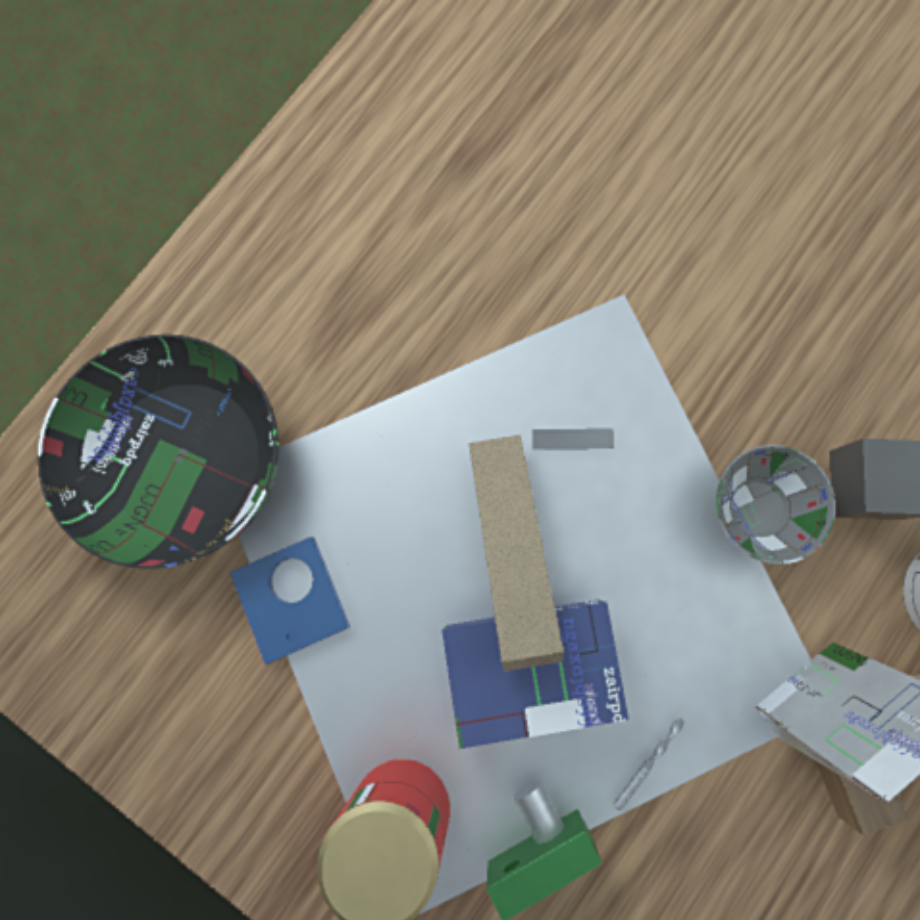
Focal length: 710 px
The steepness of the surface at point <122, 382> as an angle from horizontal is 51 deg.
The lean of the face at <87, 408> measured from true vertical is 34 deg.
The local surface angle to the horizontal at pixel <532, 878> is 1 deg.
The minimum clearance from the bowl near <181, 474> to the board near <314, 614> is 3 centimetres.
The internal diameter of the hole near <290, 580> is 3 centimetres.
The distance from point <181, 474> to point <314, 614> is 16 centimetres.
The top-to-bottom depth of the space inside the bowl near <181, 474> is 4 centimetres.
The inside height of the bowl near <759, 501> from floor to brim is 4 centimetres.
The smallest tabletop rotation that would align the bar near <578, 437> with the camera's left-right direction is 0 deg.
